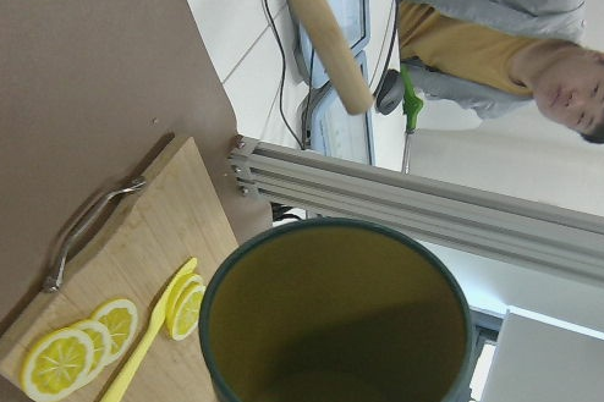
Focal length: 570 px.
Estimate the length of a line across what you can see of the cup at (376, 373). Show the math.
Actual span ≈ 6.7 cm
Edge pixels: (210, 373), (470, 373)
Span in the image = 470 − 210 = 260 px
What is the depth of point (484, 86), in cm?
159.2
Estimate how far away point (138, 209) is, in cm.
46.8
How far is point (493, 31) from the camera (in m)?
1.46
